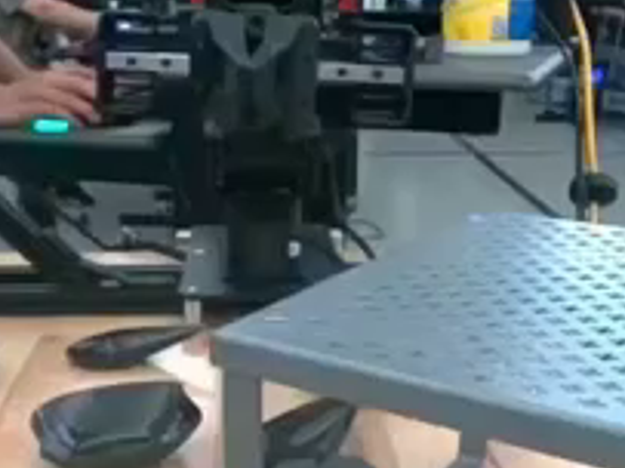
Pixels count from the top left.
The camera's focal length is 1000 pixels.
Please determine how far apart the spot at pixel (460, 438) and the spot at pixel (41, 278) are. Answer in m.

0.379 meters.

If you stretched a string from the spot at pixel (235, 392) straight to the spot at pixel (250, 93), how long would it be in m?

0.270 meters.

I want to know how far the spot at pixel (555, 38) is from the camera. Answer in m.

1.375 meters.

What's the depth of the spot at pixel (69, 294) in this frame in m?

0.750 meters.

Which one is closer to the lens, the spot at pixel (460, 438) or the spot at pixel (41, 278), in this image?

The spot at pixel (460, 438).

